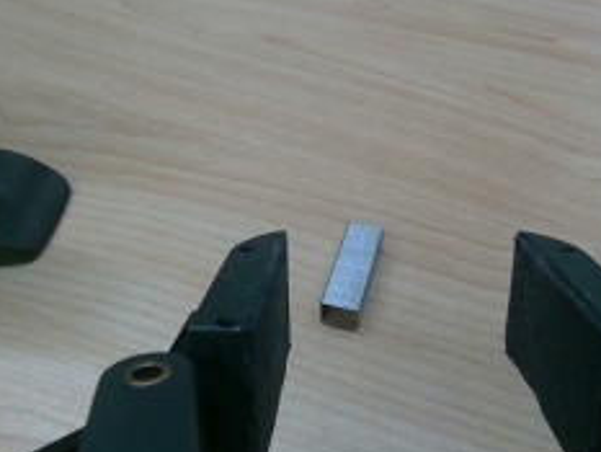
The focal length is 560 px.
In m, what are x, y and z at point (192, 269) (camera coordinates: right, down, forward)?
(-0.037, 0.015, 0.196)

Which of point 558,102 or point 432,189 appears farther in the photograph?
point 558,102

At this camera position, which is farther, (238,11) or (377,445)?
(238,11)

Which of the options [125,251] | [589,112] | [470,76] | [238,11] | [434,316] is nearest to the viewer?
[434,316]

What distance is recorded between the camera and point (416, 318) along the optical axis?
0.178 metres

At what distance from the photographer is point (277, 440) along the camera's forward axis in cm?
15.5

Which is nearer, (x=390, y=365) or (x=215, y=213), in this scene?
(x=390, y=365)

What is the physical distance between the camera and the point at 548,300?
0.081 meters

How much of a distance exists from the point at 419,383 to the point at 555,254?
0.088 m

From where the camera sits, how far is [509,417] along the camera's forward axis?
0.155 meters

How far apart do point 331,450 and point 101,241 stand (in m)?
0.112

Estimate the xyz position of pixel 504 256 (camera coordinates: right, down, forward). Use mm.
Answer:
(73, 11, 194)

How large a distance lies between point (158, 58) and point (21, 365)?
0.168 m

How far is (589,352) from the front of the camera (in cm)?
6.9

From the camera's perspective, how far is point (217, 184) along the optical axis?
8.81 inches

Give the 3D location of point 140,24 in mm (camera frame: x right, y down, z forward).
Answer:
(-84, -107, 308)

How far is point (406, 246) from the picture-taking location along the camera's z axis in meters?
0.199

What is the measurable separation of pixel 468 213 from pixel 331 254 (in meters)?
0.056

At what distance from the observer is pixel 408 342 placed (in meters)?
0.173

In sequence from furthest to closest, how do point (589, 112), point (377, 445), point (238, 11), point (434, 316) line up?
1. point (238, 11)
2. point (589, 112)
3. point (434, 316)
4. point (377, 445)

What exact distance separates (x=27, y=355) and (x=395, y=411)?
0.113 m

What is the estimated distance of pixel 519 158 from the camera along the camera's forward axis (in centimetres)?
22.8
